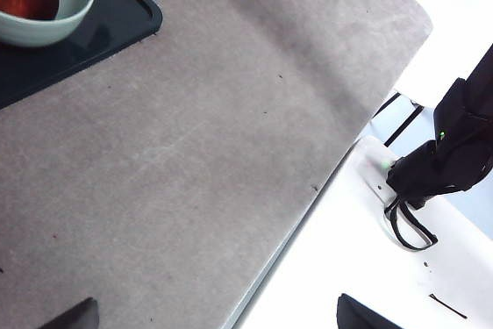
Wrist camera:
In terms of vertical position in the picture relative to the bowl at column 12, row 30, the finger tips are further down.
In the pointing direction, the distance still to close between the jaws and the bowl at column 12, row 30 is 9.2 inches.
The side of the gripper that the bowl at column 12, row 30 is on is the left.
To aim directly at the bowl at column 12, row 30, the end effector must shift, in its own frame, up.
